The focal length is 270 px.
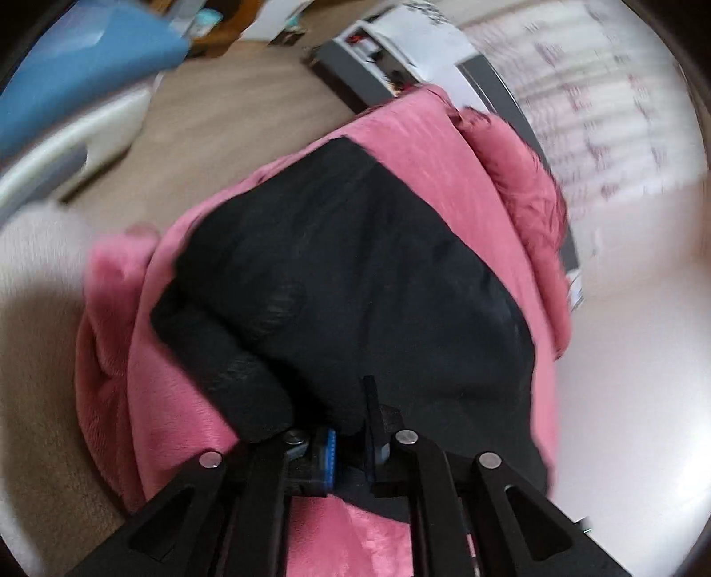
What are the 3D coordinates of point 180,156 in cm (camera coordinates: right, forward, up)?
(-47.0, 56.4, 42.6)

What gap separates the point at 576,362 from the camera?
5.843 ft

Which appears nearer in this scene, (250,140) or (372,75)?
(250,140)

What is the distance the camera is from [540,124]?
117.8 cm

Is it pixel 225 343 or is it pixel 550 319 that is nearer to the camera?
pixel 225 343

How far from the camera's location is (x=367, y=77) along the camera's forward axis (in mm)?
1068

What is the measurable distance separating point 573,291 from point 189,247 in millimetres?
2853

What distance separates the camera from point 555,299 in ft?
4.040

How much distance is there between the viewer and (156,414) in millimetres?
77

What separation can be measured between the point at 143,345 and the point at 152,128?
839 millimetres

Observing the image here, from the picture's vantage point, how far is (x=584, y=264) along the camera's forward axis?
70.94 inches

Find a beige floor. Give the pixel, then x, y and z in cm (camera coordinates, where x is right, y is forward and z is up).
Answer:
(221, 111), at (-43.9, 68.0, 68.1)

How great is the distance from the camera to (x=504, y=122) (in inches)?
36.32

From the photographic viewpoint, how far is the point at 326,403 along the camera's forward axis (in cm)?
9.9

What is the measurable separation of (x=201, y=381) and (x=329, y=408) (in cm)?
4.9

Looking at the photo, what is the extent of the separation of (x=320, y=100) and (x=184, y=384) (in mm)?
1486

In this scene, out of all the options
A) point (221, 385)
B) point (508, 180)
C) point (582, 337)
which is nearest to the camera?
point (221, 385)

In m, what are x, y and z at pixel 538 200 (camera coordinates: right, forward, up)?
(0.912, 1.025, 0.535)

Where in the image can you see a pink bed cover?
[422, 133]
